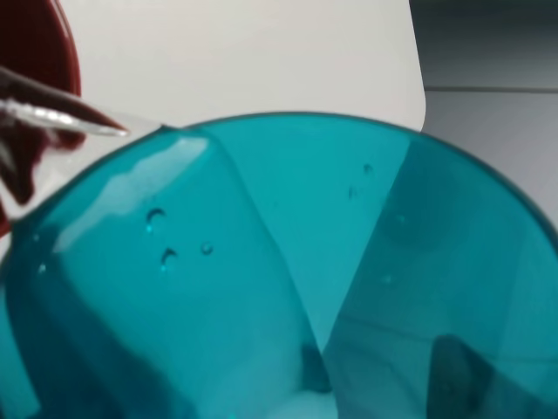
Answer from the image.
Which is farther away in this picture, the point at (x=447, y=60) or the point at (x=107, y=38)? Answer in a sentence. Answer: It's the point at (x=447, y=60).
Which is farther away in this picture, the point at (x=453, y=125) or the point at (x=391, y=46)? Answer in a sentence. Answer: It's the point at (x=453, y=125).
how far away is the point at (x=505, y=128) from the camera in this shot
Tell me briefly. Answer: Depth: 66.9 cm.
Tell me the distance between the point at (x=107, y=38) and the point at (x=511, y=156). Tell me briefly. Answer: roughly 55.4 cm
